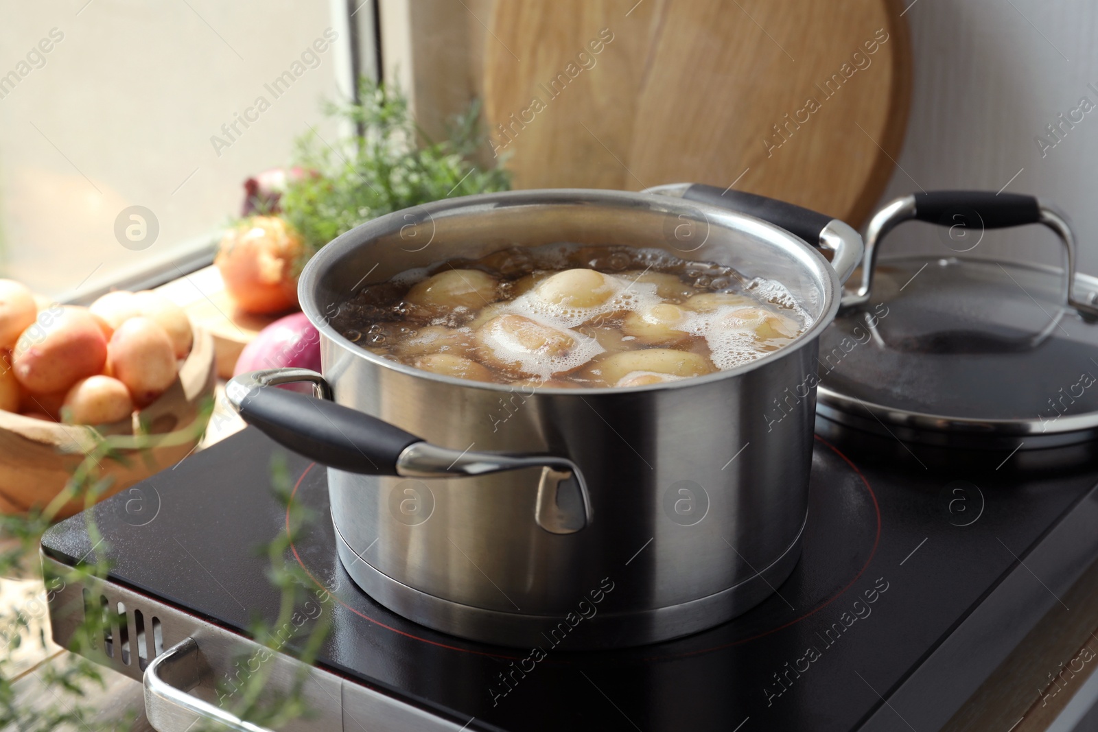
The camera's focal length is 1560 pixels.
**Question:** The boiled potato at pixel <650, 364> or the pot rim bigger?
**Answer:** The pot rim

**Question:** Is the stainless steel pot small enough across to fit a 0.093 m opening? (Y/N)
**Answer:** N

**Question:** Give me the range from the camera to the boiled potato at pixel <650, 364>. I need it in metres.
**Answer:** 0.646 m

